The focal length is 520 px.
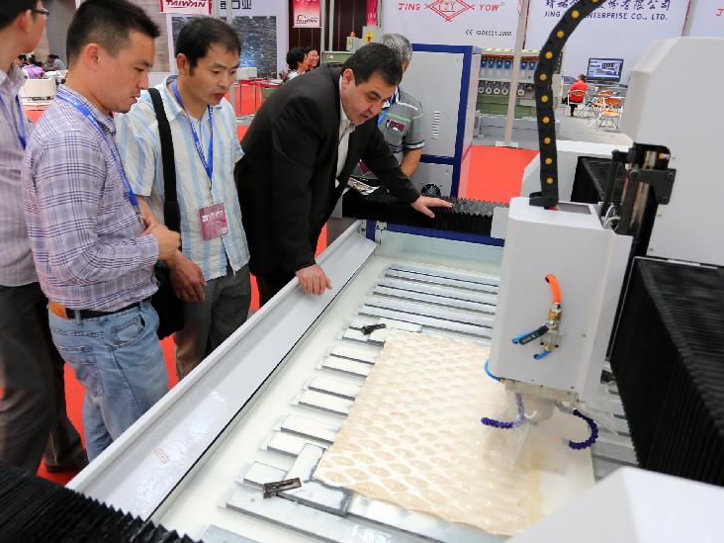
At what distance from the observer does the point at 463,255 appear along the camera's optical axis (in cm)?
231

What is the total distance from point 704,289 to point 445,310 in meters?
1.06

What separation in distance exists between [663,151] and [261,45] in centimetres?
1090

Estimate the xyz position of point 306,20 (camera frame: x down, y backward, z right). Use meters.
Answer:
(-4.72, -9.91, -1.04)

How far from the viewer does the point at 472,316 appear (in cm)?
184

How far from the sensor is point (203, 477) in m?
1.11

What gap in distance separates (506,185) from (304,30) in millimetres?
6725

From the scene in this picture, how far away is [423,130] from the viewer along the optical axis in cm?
304

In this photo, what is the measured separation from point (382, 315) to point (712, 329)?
1.16 meters

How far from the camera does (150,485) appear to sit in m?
1.01

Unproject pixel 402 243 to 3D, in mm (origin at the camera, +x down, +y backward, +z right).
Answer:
(-124, -2335, 181)

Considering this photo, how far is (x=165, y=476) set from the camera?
104cm

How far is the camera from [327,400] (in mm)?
1367

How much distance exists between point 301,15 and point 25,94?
5.01 m

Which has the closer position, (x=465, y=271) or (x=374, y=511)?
(x=374, y=511)

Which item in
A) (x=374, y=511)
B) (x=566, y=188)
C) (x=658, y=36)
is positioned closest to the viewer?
(x=374, y=511)

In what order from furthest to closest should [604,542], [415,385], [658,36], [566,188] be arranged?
[658,36] → [566,188] → [415,385] → [604,542]

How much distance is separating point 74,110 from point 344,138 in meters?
1.11

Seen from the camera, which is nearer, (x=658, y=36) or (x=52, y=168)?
(x=52, y=168)

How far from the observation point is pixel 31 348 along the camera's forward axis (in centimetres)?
166

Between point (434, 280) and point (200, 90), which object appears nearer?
point (200, 90)

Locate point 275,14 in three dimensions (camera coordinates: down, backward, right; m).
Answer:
(-5.04, -10.37, -1.68)

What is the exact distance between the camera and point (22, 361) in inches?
65.0
